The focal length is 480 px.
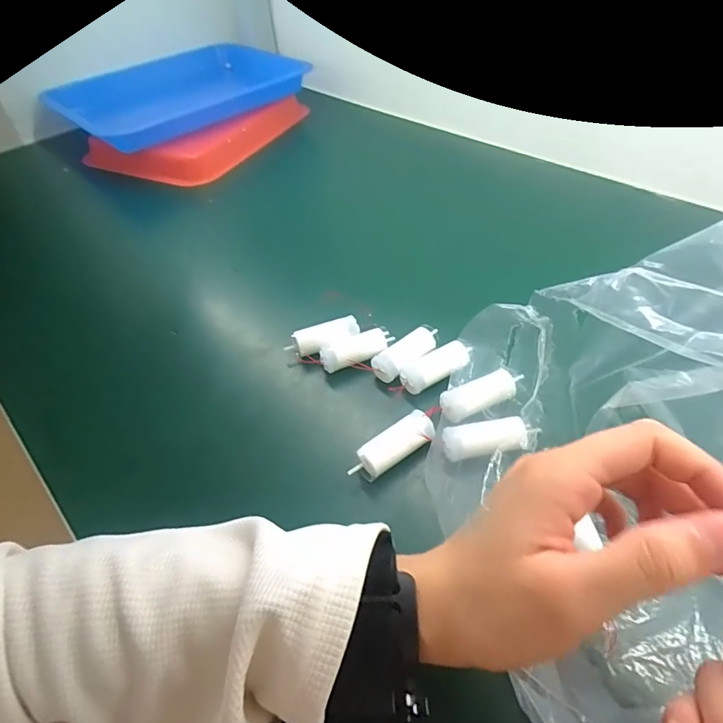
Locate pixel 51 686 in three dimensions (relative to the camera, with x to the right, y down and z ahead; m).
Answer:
(-0.124, 0.130, 0.191)

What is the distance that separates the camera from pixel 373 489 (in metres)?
0.30

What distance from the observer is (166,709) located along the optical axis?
187mm

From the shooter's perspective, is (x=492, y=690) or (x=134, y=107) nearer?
(x=492, y=690)

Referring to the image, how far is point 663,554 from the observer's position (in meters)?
0.14

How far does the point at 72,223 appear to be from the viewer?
2.256ft

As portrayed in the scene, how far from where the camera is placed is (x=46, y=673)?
190mm

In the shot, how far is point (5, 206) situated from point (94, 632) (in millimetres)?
731

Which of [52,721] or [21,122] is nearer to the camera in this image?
[52,721]

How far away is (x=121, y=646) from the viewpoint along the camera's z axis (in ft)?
0.62

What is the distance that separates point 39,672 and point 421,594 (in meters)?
0.16

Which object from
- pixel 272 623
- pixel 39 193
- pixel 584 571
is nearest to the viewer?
pixel 584 571

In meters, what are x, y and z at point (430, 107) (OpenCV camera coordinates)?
(0.148, -0.542, 1.016)

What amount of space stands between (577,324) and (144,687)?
0.27 m

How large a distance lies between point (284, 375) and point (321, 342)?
43mm

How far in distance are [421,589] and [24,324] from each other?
66.8 cm

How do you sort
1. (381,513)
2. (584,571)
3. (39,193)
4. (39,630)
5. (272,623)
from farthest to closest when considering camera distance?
(39,193) → (381,513) → (39,630) → (272,623) → (584,571)

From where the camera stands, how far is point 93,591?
0.20 m

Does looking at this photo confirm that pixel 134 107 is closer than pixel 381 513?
No

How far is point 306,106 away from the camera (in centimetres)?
73.8

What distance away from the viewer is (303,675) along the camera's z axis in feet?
0.54

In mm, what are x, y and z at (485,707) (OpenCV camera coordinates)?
(53, 148, 203)
